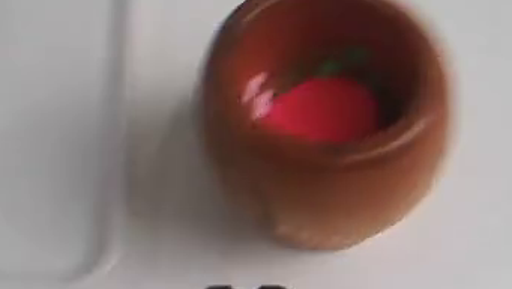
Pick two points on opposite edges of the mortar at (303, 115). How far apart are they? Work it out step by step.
Actual size ≈ 9.7 cm
Edge pixels: (200, 115), (452, 115)
Size in pixels = 452 − 200 = 252 px
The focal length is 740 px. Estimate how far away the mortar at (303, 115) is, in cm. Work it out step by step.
Distance = focal length × actual size / size in pixels = 740 × 9.7 / 252 = 28.5 cm
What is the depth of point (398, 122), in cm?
27.5
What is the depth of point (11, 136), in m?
0.389
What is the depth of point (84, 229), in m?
0.366
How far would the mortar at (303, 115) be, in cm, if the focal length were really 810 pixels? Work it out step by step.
Distance = focal length × actual size / size in pixels = 810 × 9.7 / 252 = 31.2 cm
